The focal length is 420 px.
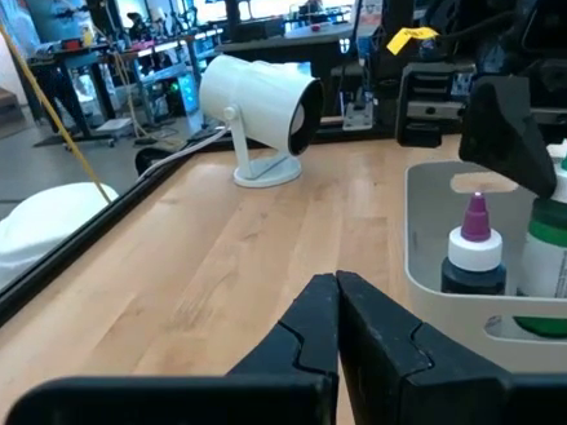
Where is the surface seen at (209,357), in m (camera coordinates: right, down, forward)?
(-0.057, 0.112, 0.326)

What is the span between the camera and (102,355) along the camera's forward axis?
34.7cm

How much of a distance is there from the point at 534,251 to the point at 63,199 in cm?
139.3

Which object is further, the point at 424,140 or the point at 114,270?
the point at 114,270

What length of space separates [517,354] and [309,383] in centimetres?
24.8

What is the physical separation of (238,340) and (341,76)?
86.7 centimetres

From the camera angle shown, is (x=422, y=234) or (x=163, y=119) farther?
(x=163, y=119)

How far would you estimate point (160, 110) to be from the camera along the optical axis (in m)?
4.605

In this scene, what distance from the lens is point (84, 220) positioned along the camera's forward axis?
1162 mm

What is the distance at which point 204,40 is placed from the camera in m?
4.535

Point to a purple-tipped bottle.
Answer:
[475,247]

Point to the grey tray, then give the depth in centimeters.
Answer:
[548, 355], 23.2 centimeters

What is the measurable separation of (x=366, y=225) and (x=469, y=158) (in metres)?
0.211

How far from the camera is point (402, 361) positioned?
62 millimetres

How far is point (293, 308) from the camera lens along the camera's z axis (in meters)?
0.083

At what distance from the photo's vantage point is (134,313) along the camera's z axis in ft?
1.289

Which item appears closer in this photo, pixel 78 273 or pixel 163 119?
pixel 78 273

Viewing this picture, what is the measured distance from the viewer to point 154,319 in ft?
1.242

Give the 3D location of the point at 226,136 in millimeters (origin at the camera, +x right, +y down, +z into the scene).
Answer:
(-106, -143, 788)
